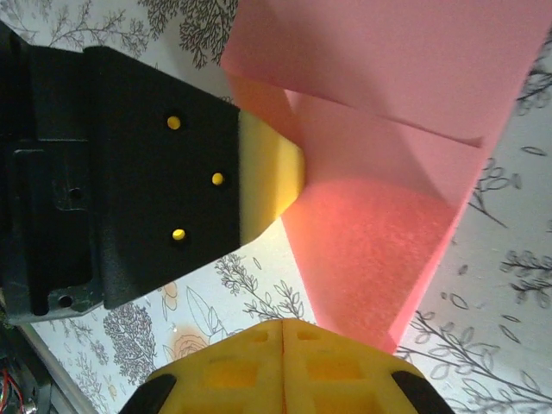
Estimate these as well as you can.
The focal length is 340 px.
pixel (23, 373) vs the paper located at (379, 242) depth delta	19.8 cm
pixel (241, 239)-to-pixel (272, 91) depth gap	3.4 cm
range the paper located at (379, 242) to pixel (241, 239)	4.5 cm
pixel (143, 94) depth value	7.4 cm
